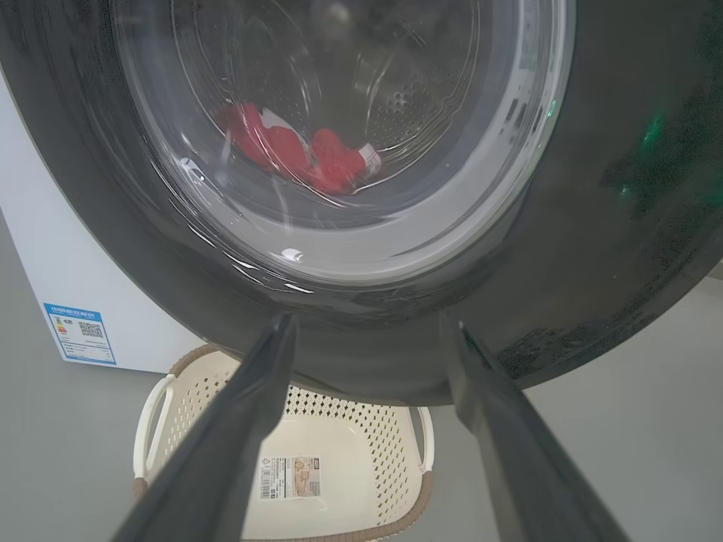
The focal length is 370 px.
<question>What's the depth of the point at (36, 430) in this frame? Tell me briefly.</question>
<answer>In camera coordinates, the point at (36, 430) has a depth of 0.462 m.</answer>
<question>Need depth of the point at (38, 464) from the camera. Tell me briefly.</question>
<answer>In camera coordinates, the point at (38, 464) has a depth of 0.434 m.</answer>
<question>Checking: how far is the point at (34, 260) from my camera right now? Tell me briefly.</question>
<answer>The distance between the lens and the point at (34, 260) is 0.403 m.</answer>
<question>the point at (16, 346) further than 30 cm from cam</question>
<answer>yes</answer>
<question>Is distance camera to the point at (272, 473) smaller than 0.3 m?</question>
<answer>no</answer>
